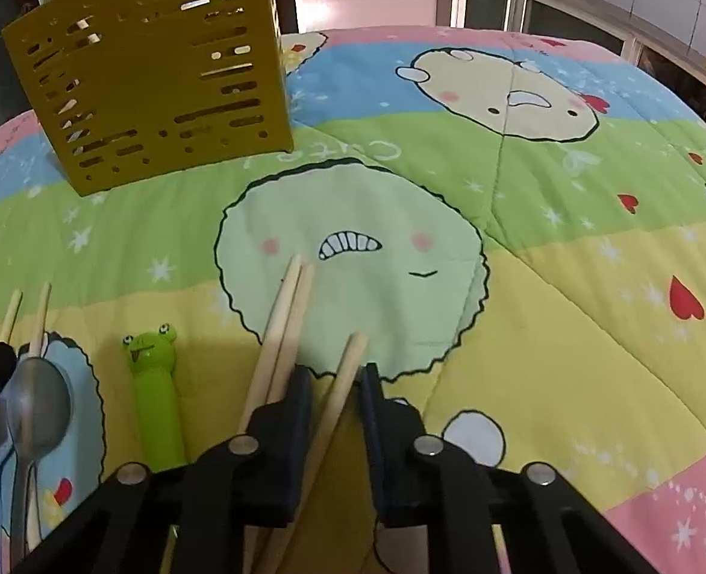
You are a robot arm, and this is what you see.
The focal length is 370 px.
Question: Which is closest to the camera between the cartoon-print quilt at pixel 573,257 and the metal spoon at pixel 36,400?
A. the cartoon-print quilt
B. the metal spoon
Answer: B

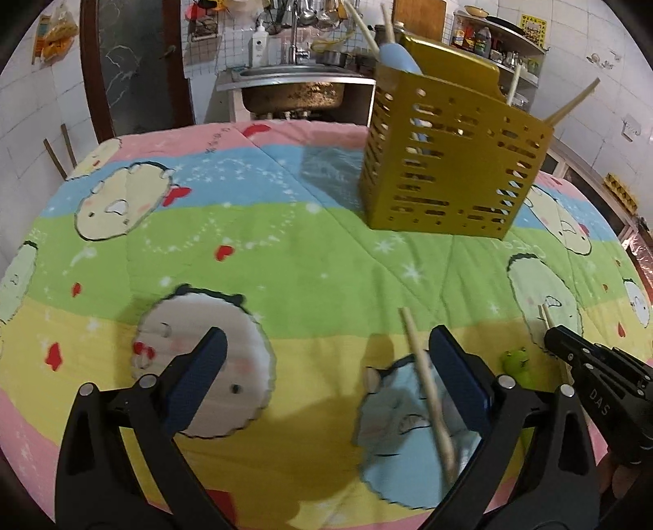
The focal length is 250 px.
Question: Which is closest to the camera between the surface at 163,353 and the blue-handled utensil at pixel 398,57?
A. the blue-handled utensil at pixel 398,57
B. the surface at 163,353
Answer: B

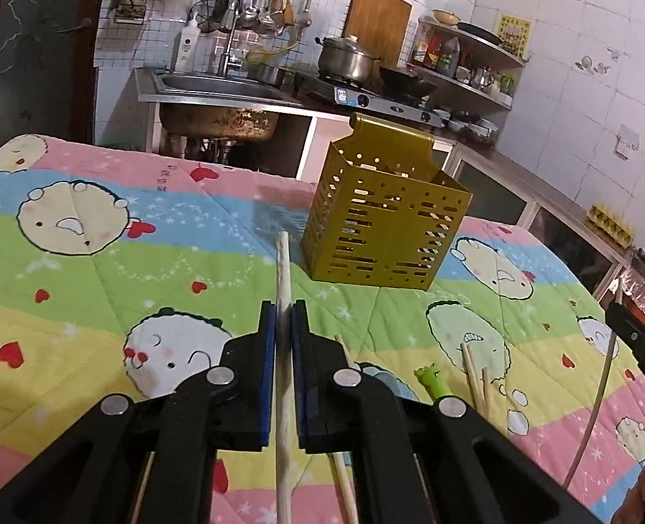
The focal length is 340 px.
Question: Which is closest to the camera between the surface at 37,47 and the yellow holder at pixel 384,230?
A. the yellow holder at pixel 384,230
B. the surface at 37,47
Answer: A

